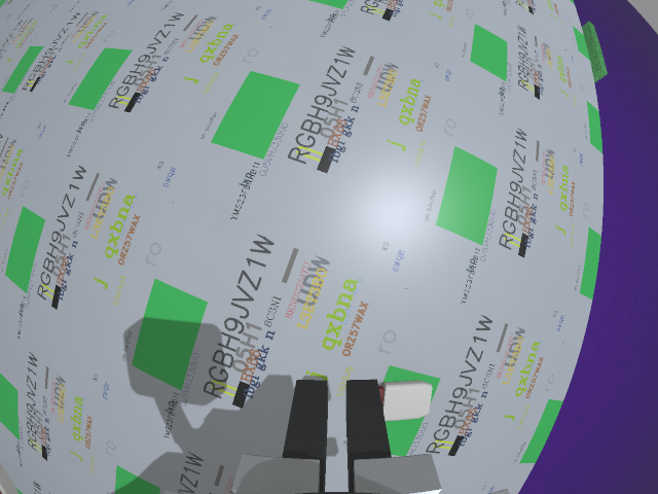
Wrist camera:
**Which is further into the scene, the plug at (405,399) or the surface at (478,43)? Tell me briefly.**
The surface at (478,43) is more distant.

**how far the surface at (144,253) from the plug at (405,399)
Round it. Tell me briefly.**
Around 7 inches.

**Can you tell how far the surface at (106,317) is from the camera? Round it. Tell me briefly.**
About 6 inches.

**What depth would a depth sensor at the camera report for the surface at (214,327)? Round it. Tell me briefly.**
I'd estimate 6 inches.

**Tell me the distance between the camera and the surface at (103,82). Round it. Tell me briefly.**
The surface at (103,82) sits about 7 inches away.

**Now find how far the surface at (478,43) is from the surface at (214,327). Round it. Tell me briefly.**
About 12 inches.

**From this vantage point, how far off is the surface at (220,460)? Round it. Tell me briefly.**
It's roughly 6 inches from the lens.

